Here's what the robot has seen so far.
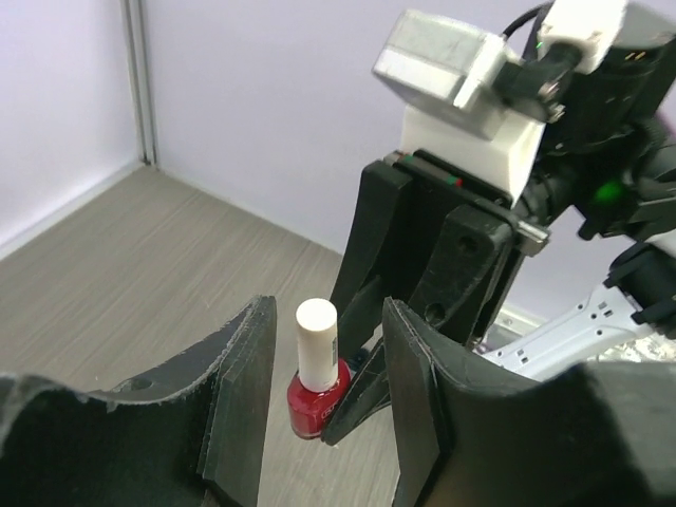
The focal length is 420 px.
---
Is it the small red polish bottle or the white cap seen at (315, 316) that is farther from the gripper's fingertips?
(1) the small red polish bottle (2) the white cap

1

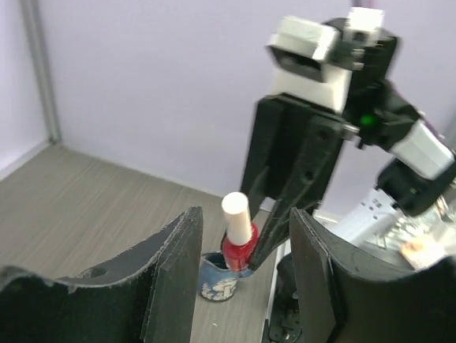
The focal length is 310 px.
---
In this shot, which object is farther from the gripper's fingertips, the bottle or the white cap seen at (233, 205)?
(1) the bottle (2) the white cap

1

